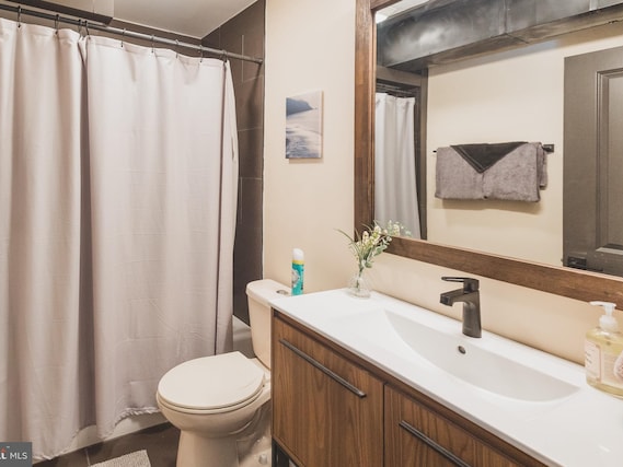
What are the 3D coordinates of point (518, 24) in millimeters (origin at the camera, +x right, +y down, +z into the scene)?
(583, -589, 1194)

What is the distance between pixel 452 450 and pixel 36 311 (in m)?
1.78

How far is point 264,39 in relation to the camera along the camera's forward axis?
2.37 metres

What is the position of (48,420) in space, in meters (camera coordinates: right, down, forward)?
(-1.19, 0.85, 1.90)

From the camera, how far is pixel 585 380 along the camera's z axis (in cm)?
98

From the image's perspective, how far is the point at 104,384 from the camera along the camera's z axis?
6.45 feet

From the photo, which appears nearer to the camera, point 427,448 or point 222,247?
point 427,448

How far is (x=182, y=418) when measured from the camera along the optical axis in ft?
5.17

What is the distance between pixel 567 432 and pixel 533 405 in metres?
0.29

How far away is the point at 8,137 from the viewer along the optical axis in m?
1.74

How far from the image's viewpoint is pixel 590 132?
3.47ft

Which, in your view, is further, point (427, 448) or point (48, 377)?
point (48, 377)

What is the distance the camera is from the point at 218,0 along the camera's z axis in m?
2.43

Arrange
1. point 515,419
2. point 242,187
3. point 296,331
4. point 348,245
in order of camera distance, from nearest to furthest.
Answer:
point 515,419
point 296,331
point 348,245
point 242,187

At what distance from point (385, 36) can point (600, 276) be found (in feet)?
3.65

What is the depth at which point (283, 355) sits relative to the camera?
4.76 ft

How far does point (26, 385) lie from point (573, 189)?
2.21m

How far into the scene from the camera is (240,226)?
8.83 feet

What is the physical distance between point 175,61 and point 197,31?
3.20 feet

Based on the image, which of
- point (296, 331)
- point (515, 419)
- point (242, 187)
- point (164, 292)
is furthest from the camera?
point (242, 187)

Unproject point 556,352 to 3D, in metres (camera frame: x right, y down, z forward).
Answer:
(0.65, 0.32, 1.13)

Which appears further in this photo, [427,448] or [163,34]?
[163,34]

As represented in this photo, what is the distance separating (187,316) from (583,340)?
5.84 ft
